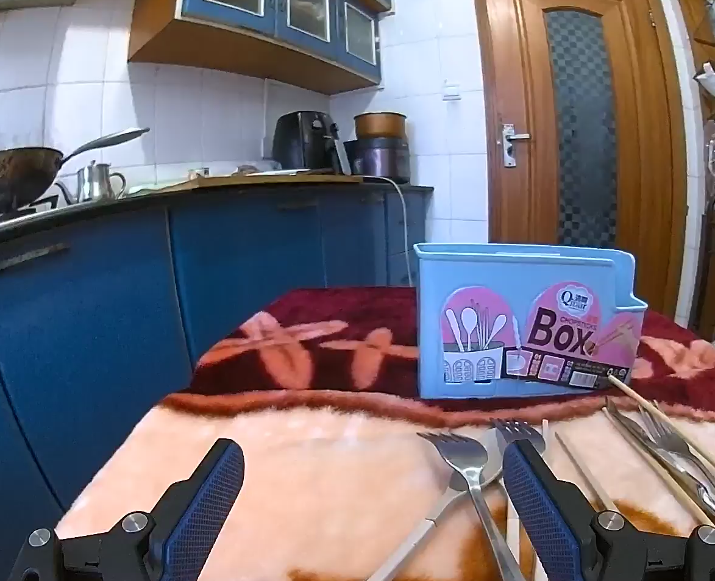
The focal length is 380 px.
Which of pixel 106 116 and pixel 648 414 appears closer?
pixel 648 414

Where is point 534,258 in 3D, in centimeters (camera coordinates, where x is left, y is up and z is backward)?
(-11.6, 2.4, -22.9)

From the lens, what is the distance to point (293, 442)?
0.700 ft

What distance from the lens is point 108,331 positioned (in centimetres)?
54.7

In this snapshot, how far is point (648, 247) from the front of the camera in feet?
3.843

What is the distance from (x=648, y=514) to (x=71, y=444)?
0.750 m

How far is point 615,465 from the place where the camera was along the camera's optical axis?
0.529ft

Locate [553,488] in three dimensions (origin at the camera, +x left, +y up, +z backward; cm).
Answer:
(-4.8, -4.7, -7.4)

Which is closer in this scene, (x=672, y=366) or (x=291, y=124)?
(x=672, y=366)

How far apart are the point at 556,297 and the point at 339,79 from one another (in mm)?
1629

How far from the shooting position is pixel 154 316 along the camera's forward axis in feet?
2.069

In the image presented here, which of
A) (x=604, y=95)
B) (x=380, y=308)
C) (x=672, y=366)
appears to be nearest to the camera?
(x=672, y=366)

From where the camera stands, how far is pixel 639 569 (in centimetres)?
4.1

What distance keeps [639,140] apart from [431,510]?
1.598 metres

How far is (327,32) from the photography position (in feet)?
4.063

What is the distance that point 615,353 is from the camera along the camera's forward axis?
242mm

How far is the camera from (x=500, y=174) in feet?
4.560

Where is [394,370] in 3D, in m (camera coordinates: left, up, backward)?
(-0.030, -0.066, -0.308)

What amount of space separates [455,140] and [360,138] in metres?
0.411

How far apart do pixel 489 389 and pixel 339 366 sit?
0.128 m

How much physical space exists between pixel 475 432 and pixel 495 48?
5.229ft

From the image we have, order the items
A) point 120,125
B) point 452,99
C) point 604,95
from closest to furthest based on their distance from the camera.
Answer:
point 120,125, point 604,95, point 452,99

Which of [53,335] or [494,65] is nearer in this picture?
[53,335]
